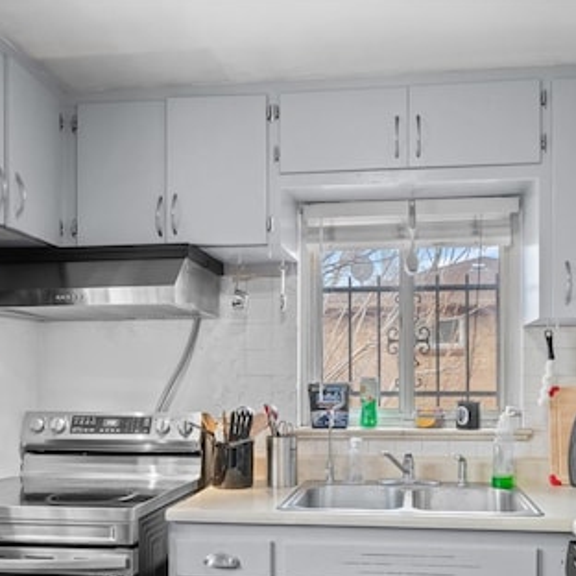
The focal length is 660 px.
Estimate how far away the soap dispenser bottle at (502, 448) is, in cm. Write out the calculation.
Edges: (506, 407), (506, 490)
Actual size ~ 31.4 cm
Apparent size = 490 - 407 = 83 px
Distance from the camera = focal length * actual size / apparent size = 660 * 31.4 / 83 = 249.7 cm
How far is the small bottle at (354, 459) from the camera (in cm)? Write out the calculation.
Edges: (355, 436), (355, 482)
Actual size ~ 17.9 cm
Apparent size = 482 - 436 = 46 px
Distance from the camera = focal length * actual size / apparent size = 660 * 17.9 / 46 = 256.8 cm
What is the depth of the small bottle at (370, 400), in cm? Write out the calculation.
Edges: (368, 376), (368, 428)
Actual size ~ 21.6 cm
Apparent size = 428 - 376 = 52 px
Distance from the camera = focal length * actual size / apparent size = 660 * 21.6 / 52 = 274.2 cm
